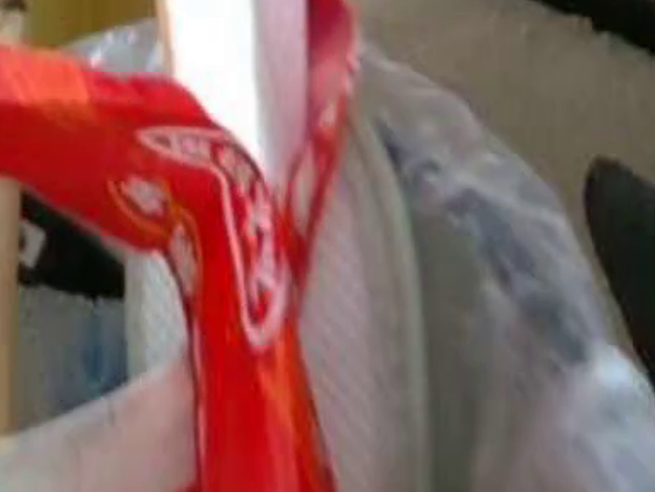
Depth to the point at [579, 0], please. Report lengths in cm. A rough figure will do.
Its depth is about 103 cm.
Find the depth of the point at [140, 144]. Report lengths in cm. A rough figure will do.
I'd say 15 cm.
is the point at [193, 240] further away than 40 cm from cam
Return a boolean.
False
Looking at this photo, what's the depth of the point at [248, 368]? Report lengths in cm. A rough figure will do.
Roughly 15 cm from the viewpoint.
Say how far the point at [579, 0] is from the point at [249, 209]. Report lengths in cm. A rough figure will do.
About 96 cm apart.
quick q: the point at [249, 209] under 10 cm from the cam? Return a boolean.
False
